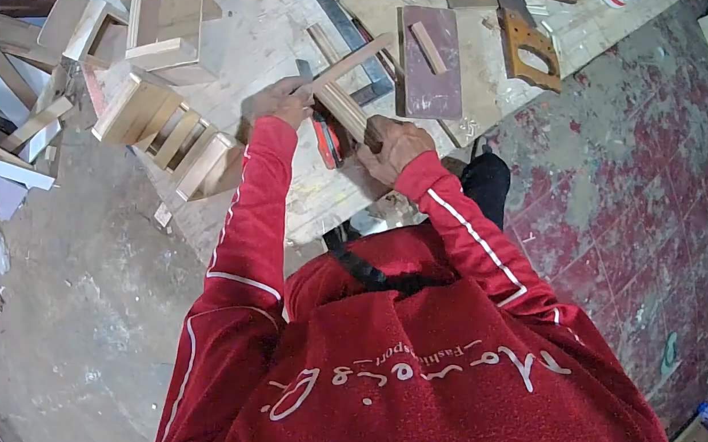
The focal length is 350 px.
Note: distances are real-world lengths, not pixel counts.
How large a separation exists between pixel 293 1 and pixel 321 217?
15.42 inches

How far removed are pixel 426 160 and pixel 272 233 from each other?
0.680ft

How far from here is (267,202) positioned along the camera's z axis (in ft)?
1.332

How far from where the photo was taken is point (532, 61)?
1.809 ft

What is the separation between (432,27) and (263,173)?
1.196ft

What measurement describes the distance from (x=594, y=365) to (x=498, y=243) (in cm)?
19.0

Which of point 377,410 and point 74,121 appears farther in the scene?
point 74,121

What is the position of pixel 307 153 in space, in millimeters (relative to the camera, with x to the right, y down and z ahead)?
(-76, -112, 570)

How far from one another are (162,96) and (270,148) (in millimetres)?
262

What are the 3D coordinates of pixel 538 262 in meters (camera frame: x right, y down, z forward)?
(0.719, 0.157, 1.226)

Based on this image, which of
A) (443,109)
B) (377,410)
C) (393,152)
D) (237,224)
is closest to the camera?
(377,410)

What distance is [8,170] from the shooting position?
3.874 ft

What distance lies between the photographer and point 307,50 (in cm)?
54.0

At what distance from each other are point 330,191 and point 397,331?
337 millimetres

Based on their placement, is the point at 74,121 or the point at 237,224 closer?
the point at 237,224

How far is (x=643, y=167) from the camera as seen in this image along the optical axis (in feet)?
3.915

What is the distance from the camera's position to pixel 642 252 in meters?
1.247

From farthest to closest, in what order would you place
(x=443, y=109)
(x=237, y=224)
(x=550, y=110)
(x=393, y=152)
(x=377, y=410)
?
1. (x=550, y=110)
2. (x=443, y=109)
3. (x=393, y=152)
4. (x=237, y=224)
5. (x=377, y=410)

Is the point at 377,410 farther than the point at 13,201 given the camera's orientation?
No

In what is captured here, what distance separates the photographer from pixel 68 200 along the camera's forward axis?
4.336 feet

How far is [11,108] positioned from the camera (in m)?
1.144

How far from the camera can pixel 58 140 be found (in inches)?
49.89

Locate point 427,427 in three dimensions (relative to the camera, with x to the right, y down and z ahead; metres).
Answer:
(0.046, 0.119, 0.177)
